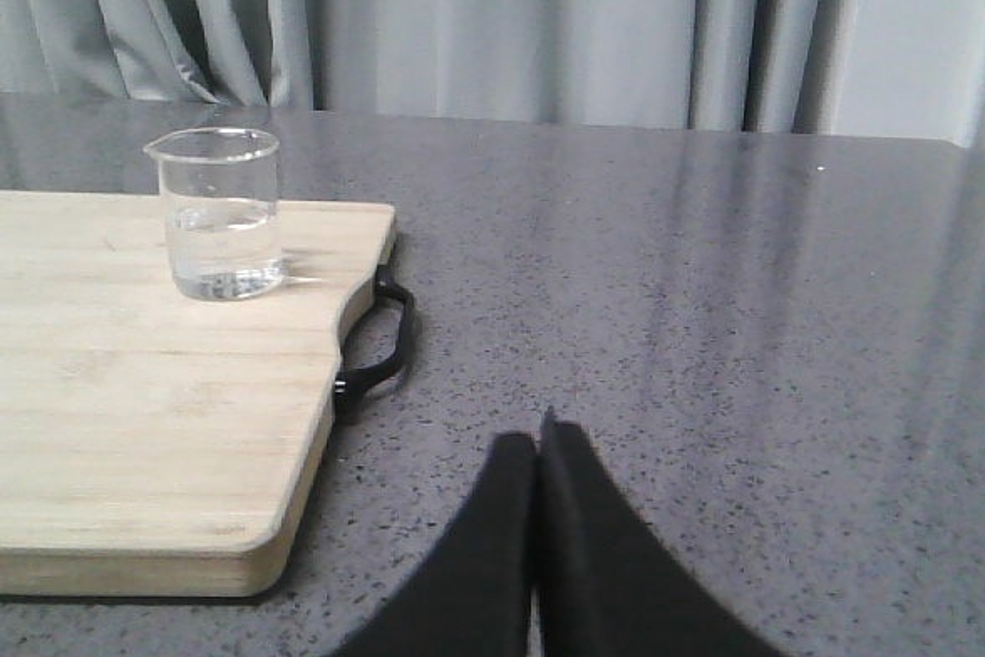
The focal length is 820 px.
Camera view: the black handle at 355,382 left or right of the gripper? left
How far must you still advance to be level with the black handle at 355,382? 16.2 cm
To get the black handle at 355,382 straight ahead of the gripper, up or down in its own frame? down
